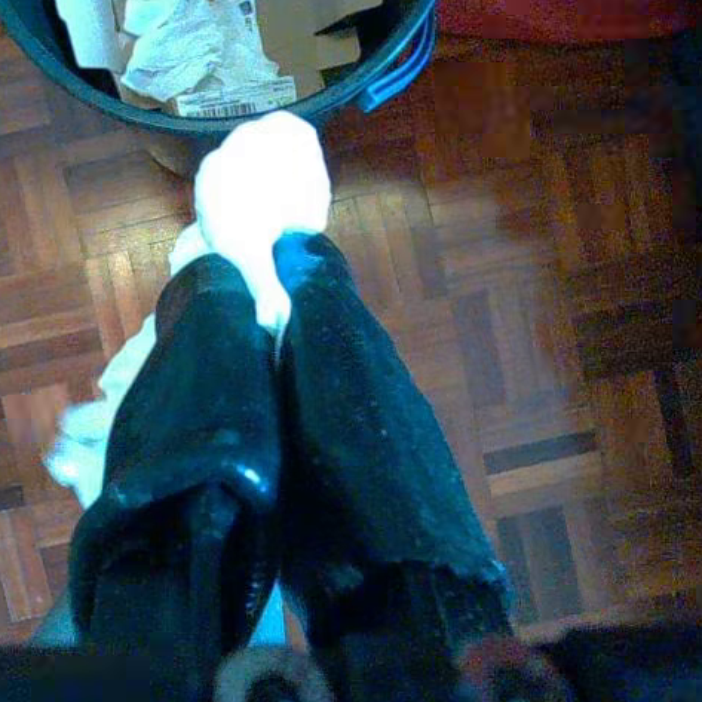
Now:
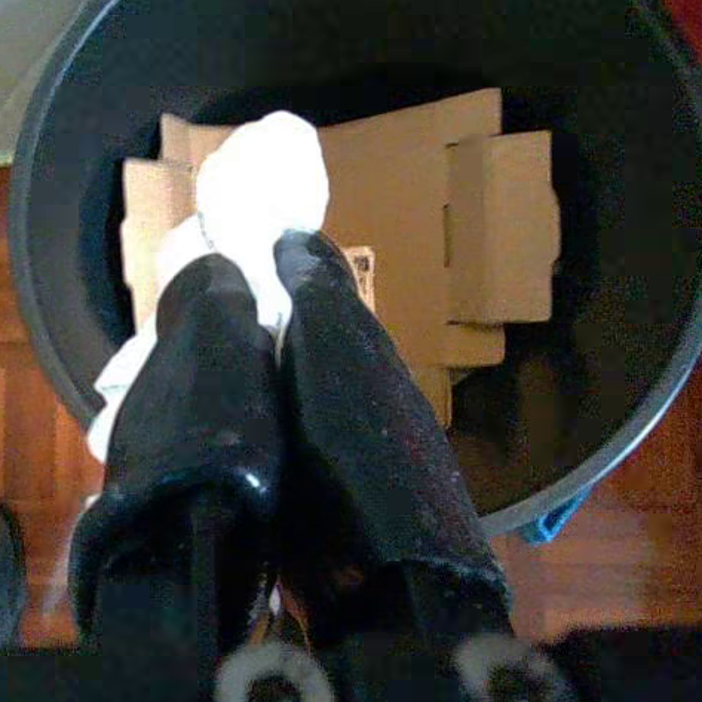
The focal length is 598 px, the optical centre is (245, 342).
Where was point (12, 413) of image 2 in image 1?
out of view
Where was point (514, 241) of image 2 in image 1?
out of view
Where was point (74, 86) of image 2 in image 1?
out of view
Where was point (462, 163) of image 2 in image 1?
out of view
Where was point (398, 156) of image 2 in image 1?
out of view
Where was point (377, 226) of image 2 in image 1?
out of view
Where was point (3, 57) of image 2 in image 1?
out of view
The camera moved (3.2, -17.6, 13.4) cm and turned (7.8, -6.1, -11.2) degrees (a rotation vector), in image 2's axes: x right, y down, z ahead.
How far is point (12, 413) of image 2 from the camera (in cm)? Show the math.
Same point in image 1: out of view, so can't triangulate
Depth by eye ≈ 58.3 cm
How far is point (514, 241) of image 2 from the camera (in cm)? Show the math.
Same point in image 1: out of view, so can't triangulate
Depth by eye ≈ 31.9 cm
